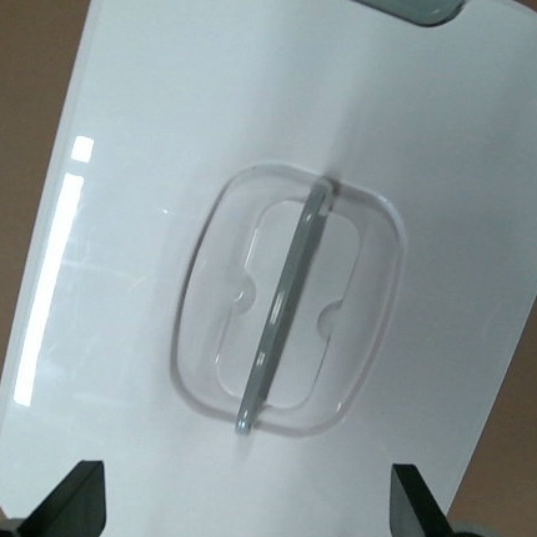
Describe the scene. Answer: A large, glossy white object, possibly a lid or bin, fills most of the view. It has a rounded recess in the middle with a grey bar-shaped handle across it. Two black gripper fingers show at the bottom edge, and a brown surface is visible around the sides.
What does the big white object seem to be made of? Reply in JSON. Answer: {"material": "plastic"}
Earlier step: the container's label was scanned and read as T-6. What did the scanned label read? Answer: It read T-6.
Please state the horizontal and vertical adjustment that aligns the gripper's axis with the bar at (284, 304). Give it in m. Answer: 0.012 m right / 0.051 m up
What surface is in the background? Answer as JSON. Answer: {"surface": "plain brown surface"}
